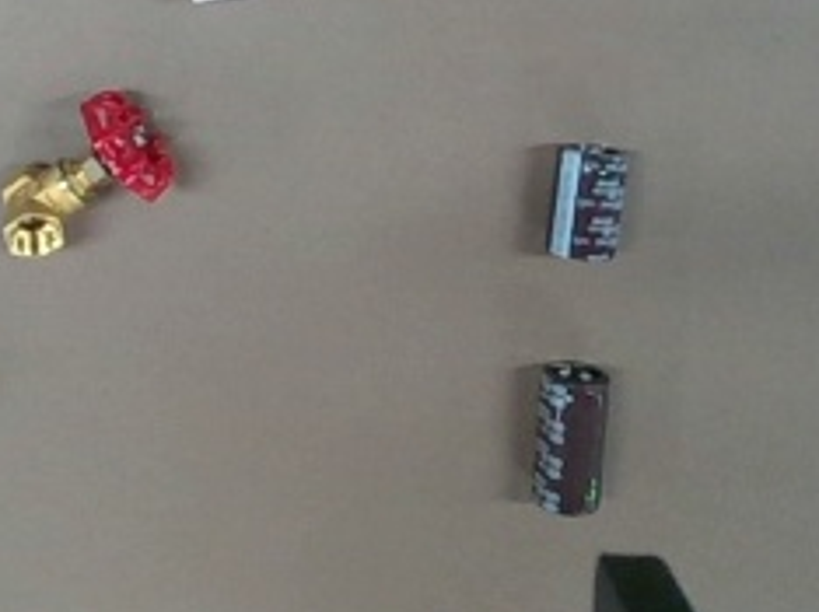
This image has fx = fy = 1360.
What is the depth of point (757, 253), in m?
0.60
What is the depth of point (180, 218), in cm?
60.6
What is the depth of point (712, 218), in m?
0.60
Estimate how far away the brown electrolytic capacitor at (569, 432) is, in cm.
60.1
